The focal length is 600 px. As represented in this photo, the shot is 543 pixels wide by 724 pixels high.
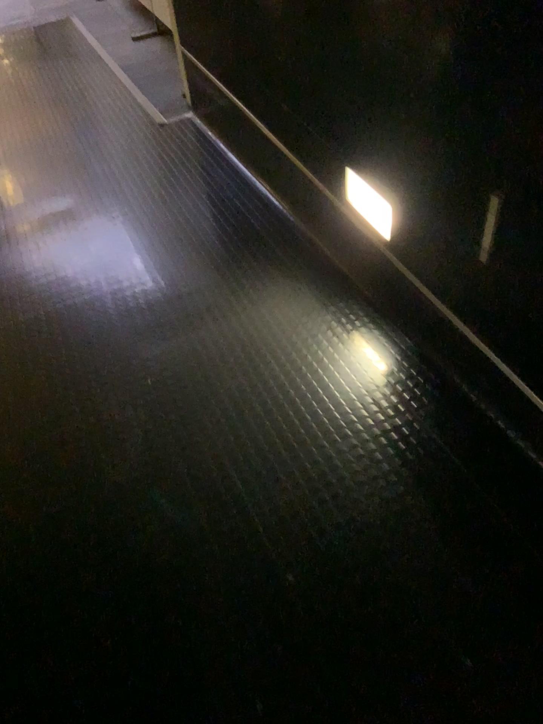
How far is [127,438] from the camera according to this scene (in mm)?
1639

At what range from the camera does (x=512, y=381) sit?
1.41 metres

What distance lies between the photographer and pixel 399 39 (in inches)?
50.8

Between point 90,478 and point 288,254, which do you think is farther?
point 288,254

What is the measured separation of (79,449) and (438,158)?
1.16 metres

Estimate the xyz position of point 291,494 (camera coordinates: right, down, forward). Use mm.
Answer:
(51, 337, 1448)

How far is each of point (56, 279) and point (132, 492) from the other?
107 centimetres

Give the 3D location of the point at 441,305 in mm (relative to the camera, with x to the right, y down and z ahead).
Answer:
(443, -127, 1567)

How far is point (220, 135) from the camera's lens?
9.37ft

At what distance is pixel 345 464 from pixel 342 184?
2.93 ft

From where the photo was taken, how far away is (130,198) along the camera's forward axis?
8.68ft

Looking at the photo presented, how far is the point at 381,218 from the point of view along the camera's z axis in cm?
174

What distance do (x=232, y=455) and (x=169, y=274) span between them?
88 centimetres

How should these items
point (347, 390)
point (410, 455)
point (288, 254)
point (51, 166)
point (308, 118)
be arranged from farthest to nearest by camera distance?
point (51, 166) > point (288, 254) > point (308, 118) > point (347, 390) > point (410, 455)

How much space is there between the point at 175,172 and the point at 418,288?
1.55 meters

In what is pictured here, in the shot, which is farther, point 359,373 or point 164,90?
point 164,90

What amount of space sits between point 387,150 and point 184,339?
833mm

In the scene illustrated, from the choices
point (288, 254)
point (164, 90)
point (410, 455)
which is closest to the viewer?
point (410, 455)

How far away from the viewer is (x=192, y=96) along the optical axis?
312 cm

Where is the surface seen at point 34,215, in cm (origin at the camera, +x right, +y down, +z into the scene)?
(-103, -61, 264)

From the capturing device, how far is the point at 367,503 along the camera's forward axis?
1.41 meters

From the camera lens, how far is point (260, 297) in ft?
6.64

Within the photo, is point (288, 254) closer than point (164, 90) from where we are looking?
Yes
